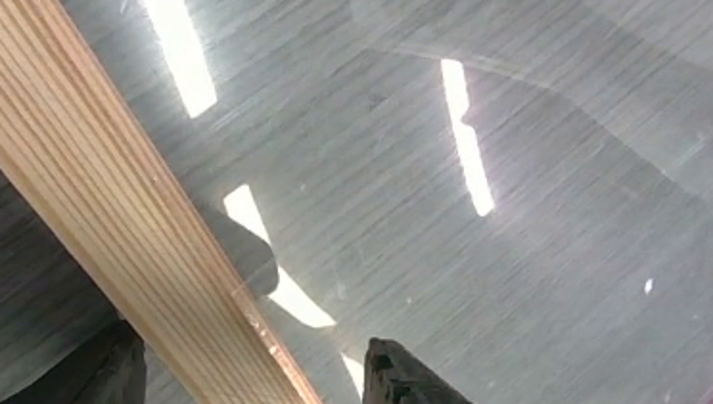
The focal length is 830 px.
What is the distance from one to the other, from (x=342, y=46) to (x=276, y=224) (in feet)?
0.117

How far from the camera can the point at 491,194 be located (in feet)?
0.635

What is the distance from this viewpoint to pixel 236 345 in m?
0.145

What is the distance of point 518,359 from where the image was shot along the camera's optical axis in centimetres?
22.9

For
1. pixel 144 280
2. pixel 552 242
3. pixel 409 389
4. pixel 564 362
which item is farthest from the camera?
pixel 564 362

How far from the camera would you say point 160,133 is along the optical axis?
0.136 meters

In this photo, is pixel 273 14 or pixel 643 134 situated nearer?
pixel 273 14

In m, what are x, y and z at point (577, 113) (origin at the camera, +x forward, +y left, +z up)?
(0.201, -0.051, 0.020)

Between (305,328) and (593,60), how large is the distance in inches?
3.50

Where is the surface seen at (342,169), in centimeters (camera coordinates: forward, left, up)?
(16.3, 0.3, 0.6)

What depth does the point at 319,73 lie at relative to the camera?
15.1cm

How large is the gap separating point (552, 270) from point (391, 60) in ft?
0.288

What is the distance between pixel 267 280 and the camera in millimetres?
163

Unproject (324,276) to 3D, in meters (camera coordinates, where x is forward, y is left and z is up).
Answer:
(0.173, 0.007, -0.016)

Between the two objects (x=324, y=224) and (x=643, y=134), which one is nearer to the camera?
(x=324, y=224)

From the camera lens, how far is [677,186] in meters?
0.240

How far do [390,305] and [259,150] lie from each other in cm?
5.6

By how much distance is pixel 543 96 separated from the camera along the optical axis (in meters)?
0.191

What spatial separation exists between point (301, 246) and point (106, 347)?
0.050m

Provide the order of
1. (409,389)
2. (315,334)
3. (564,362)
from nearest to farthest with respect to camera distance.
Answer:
(409,389) → (315,334) → (564,362)

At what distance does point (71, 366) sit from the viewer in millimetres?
116

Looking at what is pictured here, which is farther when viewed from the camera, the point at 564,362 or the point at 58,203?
the point at 564,362

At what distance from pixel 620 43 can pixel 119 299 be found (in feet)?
0.427
